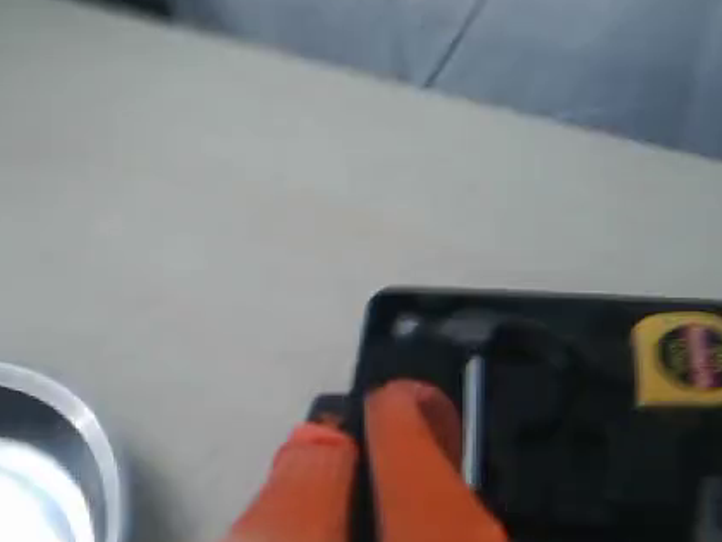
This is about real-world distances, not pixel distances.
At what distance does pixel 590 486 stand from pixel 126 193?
38.4 cm

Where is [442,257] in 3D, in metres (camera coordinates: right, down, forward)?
(0.052, -0.009, 0.543)

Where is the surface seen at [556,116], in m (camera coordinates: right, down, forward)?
(0.167, -0.133, 0.720)

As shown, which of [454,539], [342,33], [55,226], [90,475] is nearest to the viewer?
[454,539]

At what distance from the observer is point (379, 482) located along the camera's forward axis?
91mm

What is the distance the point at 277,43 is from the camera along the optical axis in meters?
0.865

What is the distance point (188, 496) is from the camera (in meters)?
0.428

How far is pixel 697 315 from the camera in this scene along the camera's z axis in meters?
0.462

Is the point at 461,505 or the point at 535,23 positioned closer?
the point at 461,505

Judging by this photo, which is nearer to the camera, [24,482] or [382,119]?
[24,482]

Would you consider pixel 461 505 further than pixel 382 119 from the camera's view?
No

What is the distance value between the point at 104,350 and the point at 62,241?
0.364 feet

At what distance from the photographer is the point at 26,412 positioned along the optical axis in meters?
0.448

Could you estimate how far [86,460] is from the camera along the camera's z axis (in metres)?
0.420

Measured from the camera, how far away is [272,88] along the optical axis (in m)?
0.704

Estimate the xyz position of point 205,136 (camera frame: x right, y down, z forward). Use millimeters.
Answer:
(-121, -105, 658)

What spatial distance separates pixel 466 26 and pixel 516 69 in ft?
0.186

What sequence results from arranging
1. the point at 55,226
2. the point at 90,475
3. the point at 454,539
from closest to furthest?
the point at 454,539, the point at 90,475, the point at 55,226

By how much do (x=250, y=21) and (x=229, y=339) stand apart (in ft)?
1.566

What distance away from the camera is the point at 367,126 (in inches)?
25.85

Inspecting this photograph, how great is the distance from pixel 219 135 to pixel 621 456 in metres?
0.398

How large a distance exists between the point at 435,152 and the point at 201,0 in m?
0.406

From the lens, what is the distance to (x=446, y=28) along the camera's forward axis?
2.396ft
